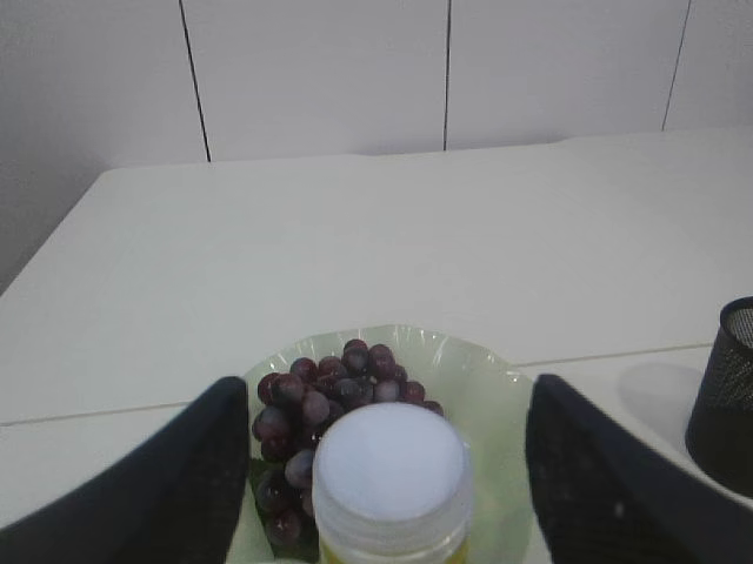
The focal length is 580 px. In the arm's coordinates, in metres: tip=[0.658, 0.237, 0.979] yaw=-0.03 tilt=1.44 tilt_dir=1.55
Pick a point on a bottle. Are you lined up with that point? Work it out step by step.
Bottle: pixel (393, 475)
Spot straight below the gripper: (386, 503)
Offset right in the picture ≈ 0.002 m
Offset up in the picture ≈ 0.008 m
Picture right, in the arm's axes = (cos(yaw), sin(yaw)) = (cos(-0.03), sin(-0.03)) = (1.000, -0.030)
Picture up, in the arm's axes = (-sin(yaw), cos(yaw)) = (0.030, 1.000)
Move = offset right × picture right + offset up × picture up = 0.002 × (1.000, -0.030) + 0.008 × (0.030, 1.000) = (0.002, 0.008) m
New position = tip + move = (0.658, 0.237) + (0.002, 0.008) = (0.660, 0.245) m
Distance to move = √(0.002² + 0.008²) = 0.008 m
Lined up (within 0.02 m)? 0.008 < 0.02, so yes
